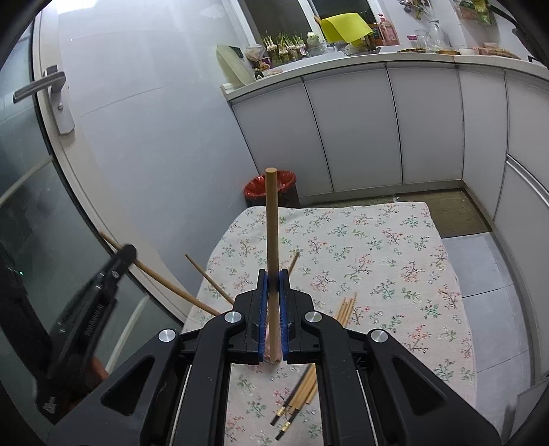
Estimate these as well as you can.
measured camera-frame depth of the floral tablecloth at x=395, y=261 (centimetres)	40.5
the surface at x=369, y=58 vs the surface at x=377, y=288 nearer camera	surface at x=377, y=288
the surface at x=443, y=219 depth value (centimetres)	78.9
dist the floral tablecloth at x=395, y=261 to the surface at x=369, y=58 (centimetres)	83.4
